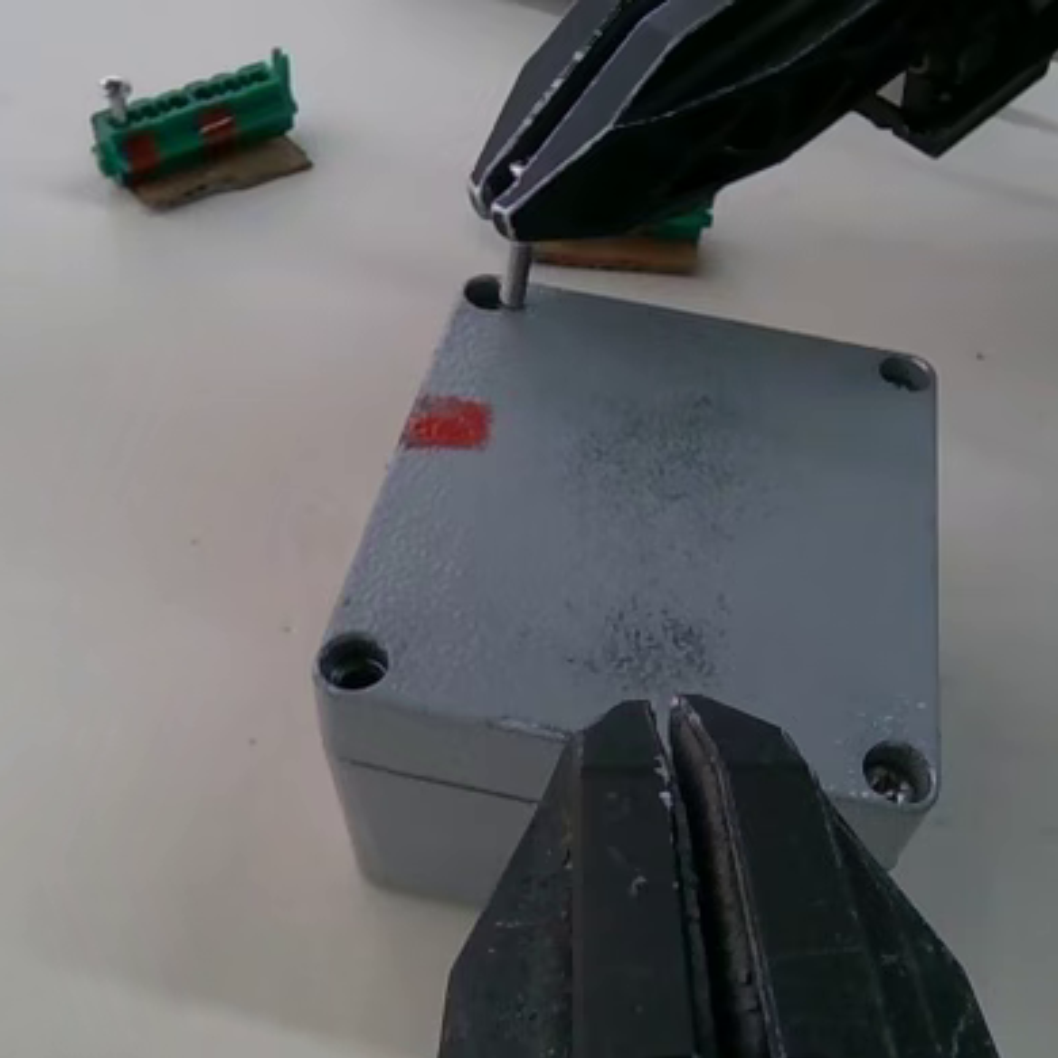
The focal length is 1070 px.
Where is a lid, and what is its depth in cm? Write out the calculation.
Location: (644, 530)
Edge pixels: (364, 537), (933, 557)
Apparent span = sqrt((933 - 364)^2 + (557 - 537)^2) = 569 px
True span: about 7.0 cm
Distance from the camera = focal length * true span / apparent span = 1070 * 7.0 / 569 = 13.2 cm
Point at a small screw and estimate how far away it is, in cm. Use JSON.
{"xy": [511, 280], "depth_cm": 14.4}
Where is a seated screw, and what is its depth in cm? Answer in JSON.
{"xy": [888, 774], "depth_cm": 11.8}
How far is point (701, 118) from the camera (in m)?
0.119
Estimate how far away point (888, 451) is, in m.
0.144
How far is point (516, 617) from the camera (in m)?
0.122
